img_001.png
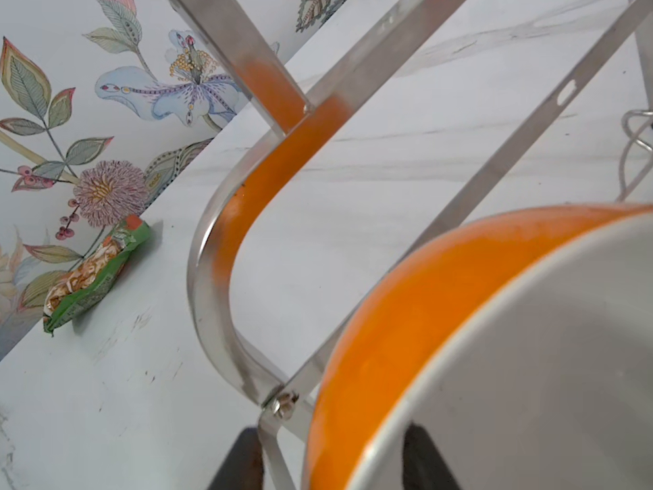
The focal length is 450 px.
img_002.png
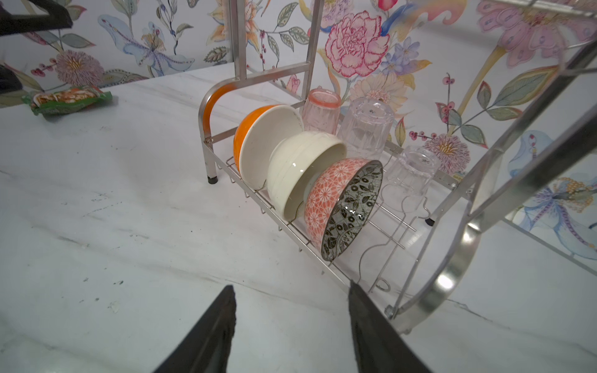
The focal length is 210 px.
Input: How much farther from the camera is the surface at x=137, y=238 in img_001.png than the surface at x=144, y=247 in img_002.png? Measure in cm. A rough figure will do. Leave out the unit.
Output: 21
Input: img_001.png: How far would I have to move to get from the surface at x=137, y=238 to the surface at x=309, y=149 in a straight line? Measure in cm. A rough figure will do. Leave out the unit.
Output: 40
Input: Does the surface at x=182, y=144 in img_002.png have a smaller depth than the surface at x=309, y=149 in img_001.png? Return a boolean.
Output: false
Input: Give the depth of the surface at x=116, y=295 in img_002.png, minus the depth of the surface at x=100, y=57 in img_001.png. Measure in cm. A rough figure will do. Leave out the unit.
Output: -29
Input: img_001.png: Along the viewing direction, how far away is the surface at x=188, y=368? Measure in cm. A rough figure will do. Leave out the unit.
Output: 35
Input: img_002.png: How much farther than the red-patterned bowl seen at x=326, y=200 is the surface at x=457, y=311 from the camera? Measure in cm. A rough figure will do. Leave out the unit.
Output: 8
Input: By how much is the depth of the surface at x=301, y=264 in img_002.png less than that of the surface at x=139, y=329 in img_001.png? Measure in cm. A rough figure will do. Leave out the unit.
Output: 13
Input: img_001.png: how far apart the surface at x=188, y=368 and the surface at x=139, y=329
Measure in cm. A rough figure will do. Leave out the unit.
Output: 9
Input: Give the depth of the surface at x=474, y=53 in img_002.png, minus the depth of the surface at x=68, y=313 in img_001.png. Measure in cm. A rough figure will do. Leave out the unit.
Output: -10
